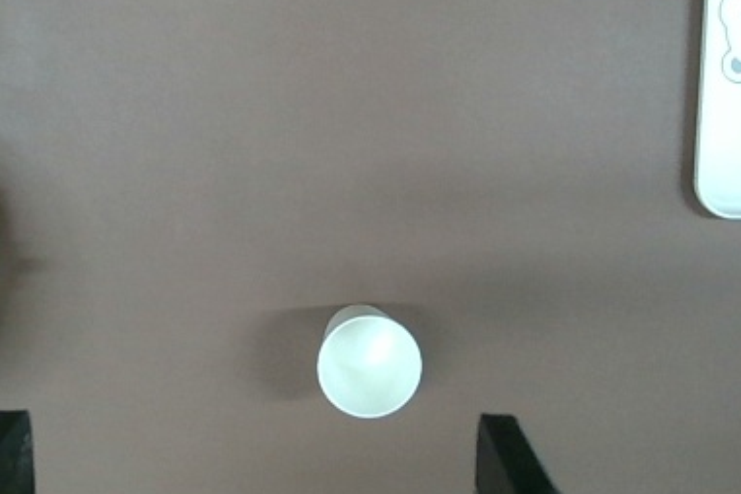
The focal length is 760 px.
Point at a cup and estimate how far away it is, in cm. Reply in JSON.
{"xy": [366, 356], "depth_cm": 57.1}
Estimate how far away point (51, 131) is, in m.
0.615
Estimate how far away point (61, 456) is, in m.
0.630
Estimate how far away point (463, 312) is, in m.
0.645
